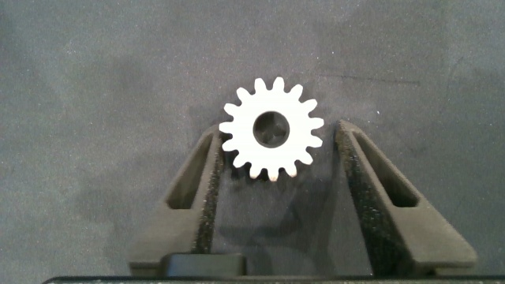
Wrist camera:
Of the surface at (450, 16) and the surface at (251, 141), the surface at (450, 16) is lower.
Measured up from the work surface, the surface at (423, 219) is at two inches.
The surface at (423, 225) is two inches above the work surface.
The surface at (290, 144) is one inch above the work surface.
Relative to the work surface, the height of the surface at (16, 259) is zero inches.
